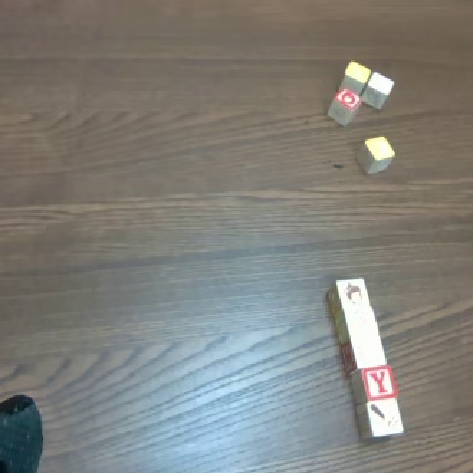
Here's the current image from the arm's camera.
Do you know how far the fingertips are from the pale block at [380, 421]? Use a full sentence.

Distance from the claw tips to the pale block at [380, 421] is estimated at 35.3 centimetres.

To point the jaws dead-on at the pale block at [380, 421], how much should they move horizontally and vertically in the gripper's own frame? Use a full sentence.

The alignment correction needed for the pale block at [380, 421] in the gripper frame is 9.1 centimetres right and 24.2 centimetres down.

